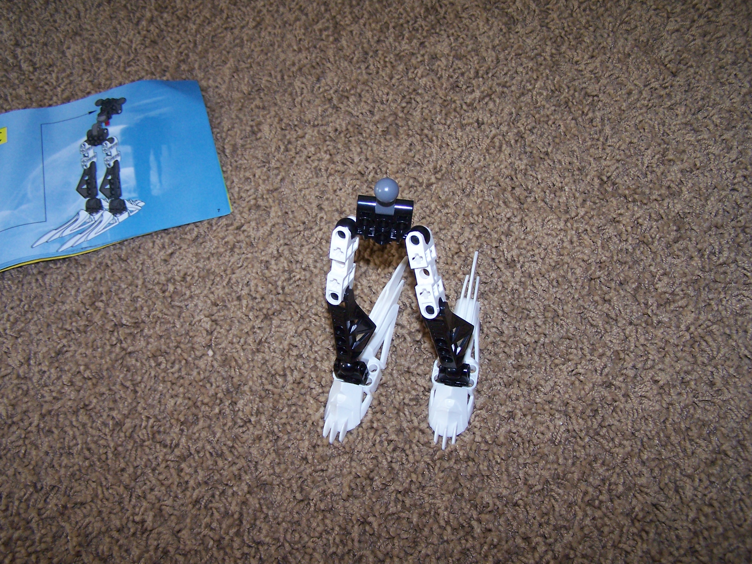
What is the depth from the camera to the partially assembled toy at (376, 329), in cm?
39.1
